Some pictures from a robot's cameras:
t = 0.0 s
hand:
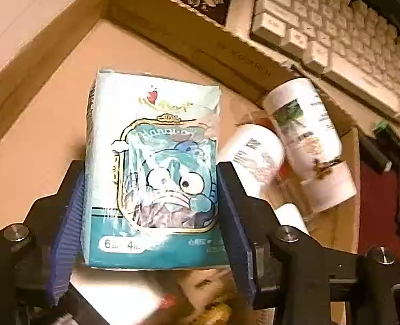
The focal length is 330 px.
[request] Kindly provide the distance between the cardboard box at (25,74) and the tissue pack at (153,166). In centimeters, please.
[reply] 8.4 cm
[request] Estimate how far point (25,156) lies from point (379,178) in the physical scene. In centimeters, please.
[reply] 28.6 cm
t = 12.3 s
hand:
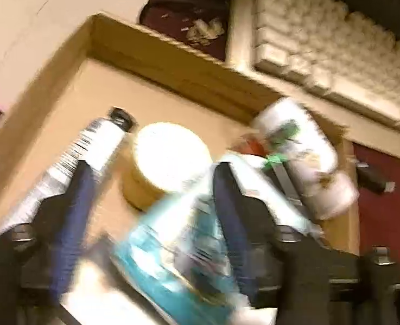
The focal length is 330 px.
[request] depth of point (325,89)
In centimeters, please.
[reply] 27.2 cm
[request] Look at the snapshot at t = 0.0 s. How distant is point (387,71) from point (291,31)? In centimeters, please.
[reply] 14.0 cm
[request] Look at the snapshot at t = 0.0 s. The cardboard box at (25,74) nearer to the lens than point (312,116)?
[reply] yes
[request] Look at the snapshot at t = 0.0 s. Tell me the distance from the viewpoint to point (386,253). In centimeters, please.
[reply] 8.0 cm
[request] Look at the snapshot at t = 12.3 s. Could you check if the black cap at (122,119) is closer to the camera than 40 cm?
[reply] yes
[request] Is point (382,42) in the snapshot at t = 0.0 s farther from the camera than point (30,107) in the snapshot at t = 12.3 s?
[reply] yes
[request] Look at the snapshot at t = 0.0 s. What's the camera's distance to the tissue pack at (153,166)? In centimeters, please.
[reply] 11.3 cm
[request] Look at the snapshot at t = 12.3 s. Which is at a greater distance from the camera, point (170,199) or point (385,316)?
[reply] point (170,199)
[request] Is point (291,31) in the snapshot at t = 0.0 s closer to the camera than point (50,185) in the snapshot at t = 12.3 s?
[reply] no
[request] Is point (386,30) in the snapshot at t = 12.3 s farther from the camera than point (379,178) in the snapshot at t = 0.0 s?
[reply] yes
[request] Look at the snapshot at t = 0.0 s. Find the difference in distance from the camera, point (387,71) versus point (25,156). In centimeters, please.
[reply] 16.0 cm
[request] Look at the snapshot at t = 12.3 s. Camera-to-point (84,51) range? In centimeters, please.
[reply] 19.9 cm
